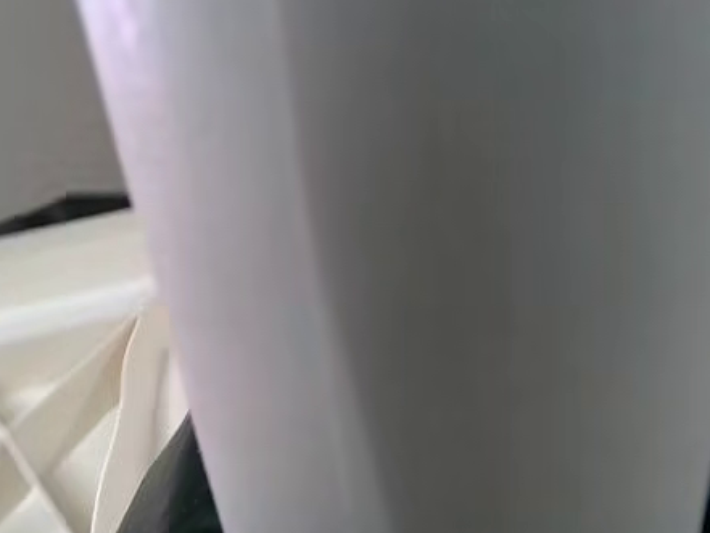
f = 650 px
<question>The point at (554, 337) — depth?
(A) 0.048 m (B) 0.024 m (C) 0.197 m (D) 0.097 m</question>
<answer>(A)</answer>
<question>What is the direct line distance between the point at (284, 400) and the point at (359, 119)?</question>
<answer>0.023 m.</answer>
<question>What's the depth to the point at (377, 111)?
(A) 0.029 m (B) 0.042 m</question>
<answer>(B)</answer>
<question>I want to know how far the point at (243, 208) is from the point at (279, 334).</question>
<answer>0.010 m.</answer>
